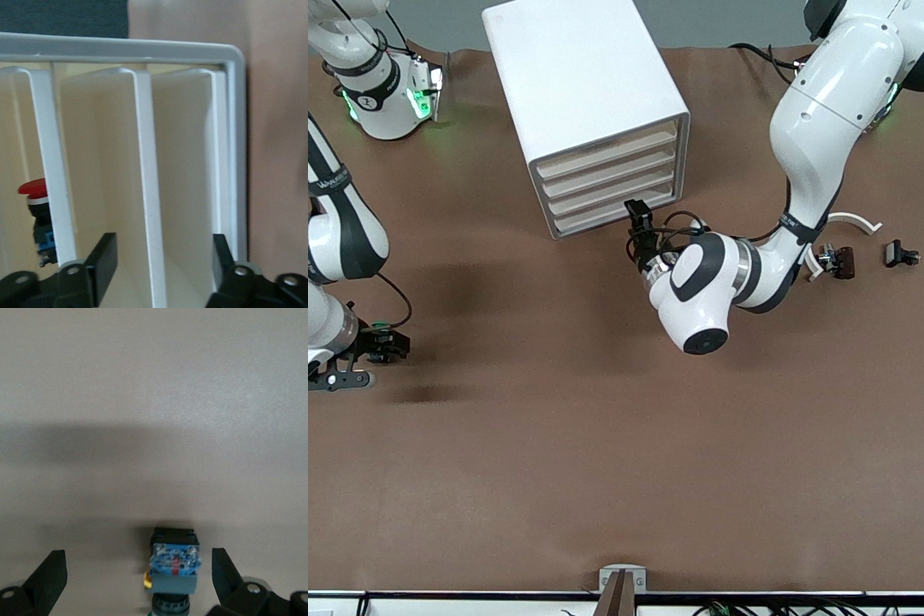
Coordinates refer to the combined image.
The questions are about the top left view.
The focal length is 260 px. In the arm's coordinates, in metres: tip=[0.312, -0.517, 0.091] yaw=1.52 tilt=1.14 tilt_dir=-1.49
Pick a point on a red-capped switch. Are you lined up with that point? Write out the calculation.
Red-capped switch: pixel (34, 207)
Going straight down, the gripper lands at: (281, 222)
Error right in the image: about -0.112 m
Error up in the image: about 0.004 m
Image right, in the arm's axes = (cos(yaw), sin(yaw)) = (cos(1.52), sin(1.52)) = (0.051, 0.999)
Image up, in the arm's axes = (-sin(yaw), cos(yaw)) = (-0.999, 0.051)
Move = error right * image right + error up * image up = -0.112 * (0.051, 0.999) + 0.004 * (-0.999, 0.051) = (-0.010, -0.112) m
New position = tip + move = (0.312, -0.517) + (-0.010, -0.112) = (0.302, -0.629) m
Length of the move = sqrt((-0.010)^2 + (-0.112)^2) = 0.112 m
Lined up (within 0.02 m)? 0.112 >= 0.02, so no
